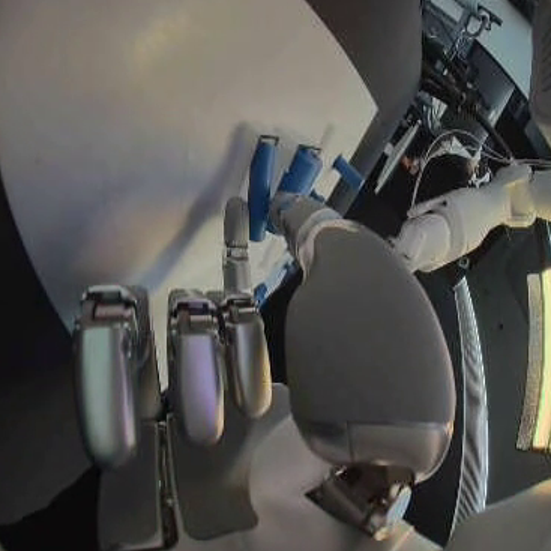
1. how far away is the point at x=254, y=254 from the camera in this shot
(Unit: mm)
The point at x=254, y=254 sits about 238 millimeters away.
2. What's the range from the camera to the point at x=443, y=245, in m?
0.327 meters, roughly.
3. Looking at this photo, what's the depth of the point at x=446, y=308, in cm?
Roughly 191.4 centimeters from the viewpoint.
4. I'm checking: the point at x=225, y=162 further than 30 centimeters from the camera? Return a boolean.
False
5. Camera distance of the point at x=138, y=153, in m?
0.065 meters from the camera.
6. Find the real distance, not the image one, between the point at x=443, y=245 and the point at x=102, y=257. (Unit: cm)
Looks like 49.5 centimeters.
